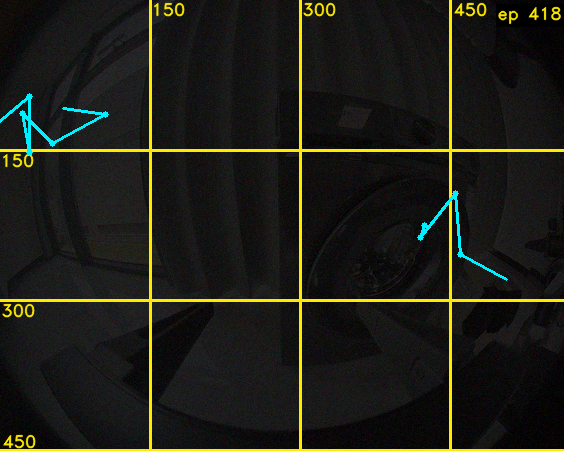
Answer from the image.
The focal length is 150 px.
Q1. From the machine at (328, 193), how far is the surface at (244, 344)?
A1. 0.717 meters.

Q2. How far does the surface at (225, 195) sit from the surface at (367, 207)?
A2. 0.593 meters.

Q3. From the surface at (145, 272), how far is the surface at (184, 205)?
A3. 0.900 meters.

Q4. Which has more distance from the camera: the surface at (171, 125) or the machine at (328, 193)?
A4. The surface at (171, 125).

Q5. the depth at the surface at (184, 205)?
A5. 0.641 meters.

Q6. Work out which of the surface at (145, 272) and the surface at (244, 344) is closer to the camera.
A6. The surface at (244, 344).

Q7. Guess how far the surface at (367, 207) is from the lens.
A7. 0.233 meters.

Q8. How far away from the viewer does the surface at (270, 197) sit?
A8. 0.676 meters.

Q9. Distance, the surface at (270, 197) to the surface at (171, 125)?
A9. 0.607 meters.

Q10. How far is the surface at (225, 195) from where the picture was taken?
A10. 0.661 meters.

